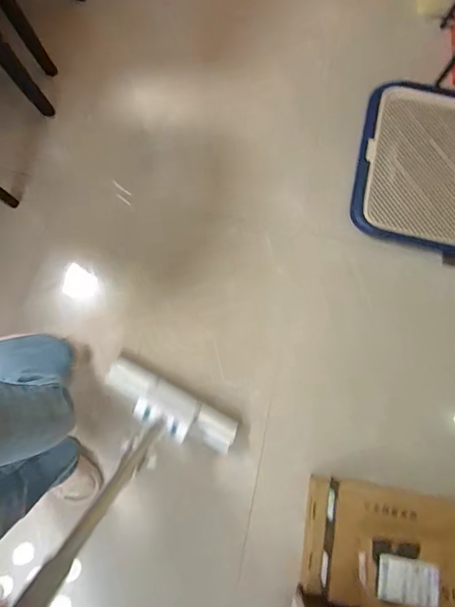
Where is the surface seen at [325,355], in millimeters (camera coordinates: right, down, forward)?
(319, 165, 1333)

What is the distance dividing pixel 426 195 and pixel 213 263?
728 mm

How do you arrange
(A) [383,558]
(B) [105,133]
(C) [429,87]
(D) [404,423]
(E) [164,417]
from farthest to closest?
1. (B) [105,133]
2. (C) [429,87]
3. (D) [404,423]
4. (E) [164,417]
5. (A) [383,558]

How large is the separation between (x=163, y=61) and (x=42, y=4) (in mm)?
516

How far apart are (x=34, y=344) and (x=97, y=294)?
31.7cm

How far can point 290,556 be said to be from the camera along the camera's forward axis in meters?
1.122

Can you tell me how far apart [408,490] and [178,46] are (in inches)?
70.47

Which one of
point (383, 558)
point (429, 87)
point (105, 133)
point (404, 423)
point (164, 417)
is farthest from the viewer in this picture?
point (105, 133)

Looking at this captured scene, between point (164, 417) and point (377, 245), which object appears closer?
point (164, 417)

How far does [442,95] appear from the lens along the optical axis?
4.410 feet

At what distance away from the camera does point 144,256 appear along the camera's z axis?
1396 millimetres

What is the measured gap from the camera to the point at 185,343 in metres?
1.295

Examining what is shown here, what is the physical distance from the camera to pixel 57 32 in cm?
156.2

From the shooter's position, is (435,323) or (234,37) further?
(234,37)

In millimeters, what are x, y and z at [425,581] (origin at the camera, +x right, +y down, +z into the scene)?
(417, 583, 897)

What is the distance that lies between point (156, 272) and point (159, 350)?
0.277m

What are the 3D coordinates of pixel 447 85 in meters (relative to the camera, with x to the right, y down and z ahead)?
(0.758, -0.753, 1.341)

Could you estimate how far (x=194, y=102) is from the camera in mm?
1594

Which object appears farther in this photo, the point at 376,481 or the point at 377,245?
the point at 377,245

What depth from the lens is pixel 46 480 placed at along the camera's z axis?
3.142ft

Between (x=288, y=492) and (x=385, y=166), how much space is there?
1.050 m

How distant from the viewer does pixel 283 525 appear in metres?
1.160

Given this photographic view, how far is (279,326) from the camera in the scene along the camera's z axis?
136.2 cm
